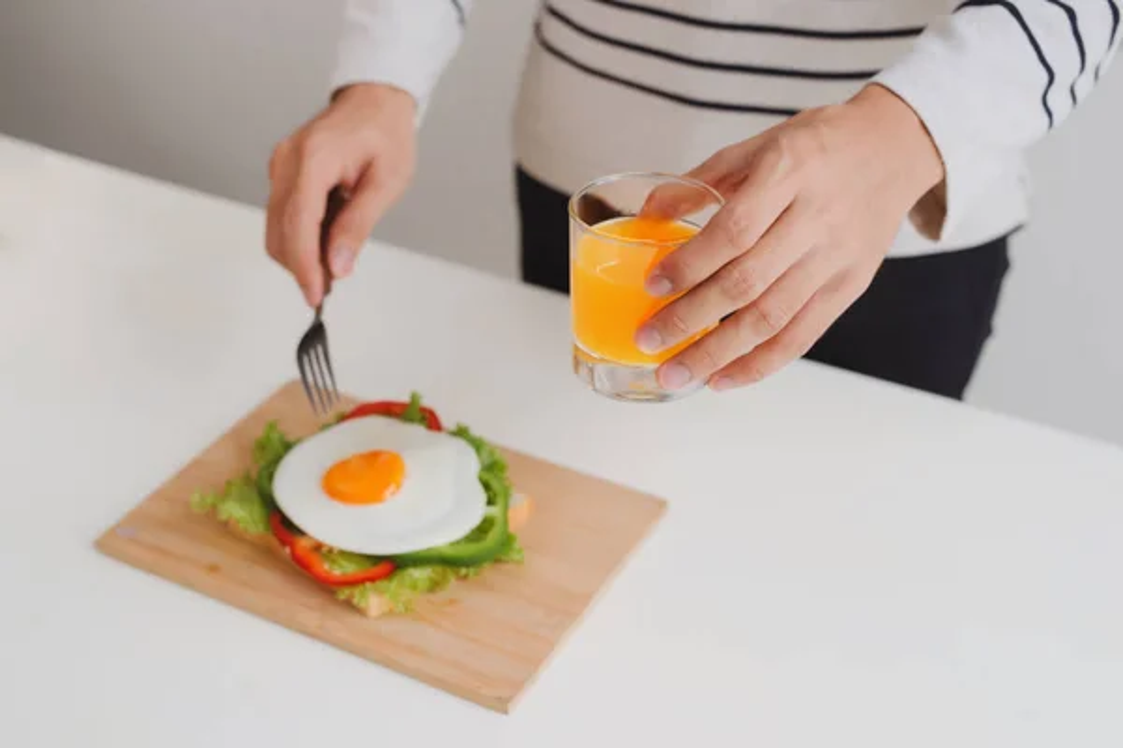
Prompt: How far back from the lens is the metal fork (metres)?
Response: 1.002 m

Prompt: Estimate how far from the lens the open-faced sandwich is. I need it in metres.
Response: 0.917 m

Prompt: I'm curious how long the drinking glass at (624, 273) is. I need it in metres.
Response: 0.104 m

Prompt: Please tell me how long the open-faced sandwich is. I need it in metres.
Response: 0.157 m

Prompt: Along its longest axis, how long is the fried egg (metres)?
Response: 0.100 m

